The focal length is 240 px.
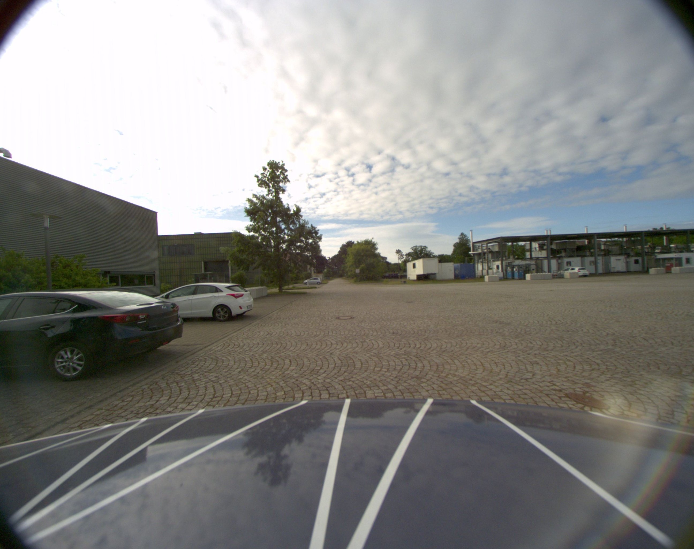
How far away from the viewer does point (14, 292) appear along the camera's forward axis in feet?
31.1

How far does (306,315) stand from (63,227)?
60.0ft

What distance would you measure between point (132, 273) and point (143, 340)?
22.6m

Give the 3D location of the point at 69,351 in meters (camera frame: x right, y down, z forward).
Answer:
(-4.41, 1.17, 3.86)

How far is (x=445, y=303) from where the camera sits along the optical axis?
15.4m

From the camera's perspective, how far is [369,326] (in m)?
8.60

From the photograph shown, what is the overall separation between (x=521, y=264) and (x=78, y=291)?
1943 inches

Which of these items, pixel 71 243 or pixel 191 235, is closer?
pixel 71 243

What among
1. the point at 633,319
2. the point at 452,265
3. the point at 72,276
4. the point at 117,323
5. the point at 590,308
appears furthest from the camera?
the point at 452,265

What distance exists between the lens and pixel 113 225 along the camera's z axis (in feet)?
64.7

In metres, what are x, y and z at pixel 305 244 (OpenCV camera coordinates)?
(-4.54, -3.44, 25.50)

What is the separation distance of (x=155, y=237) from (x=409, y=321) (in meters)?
26.7

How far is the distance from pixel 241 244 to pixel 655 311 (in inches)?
957

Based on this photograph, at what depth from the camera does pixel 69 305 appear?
409 cm

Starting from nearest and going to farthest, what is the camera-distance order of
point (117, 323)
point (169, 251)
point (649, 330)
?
point (117, 323) → point (649, 330) → point (169, 251)

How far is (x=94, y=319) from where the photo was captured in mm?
3958

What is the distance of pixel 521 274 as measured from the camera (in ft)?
120

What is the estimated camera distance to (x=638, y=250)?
47.5 metres

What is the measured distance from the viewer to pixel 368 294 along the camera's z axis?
2424cm

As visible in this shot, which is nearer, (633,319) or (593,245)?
(633,319)

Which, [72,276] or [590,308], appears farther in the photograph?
[72,276]

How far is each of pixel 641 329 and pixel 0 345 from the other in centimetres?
1378

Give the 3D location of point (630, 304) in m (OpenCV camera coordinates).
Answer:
(12.30, 1.19, 10.64)
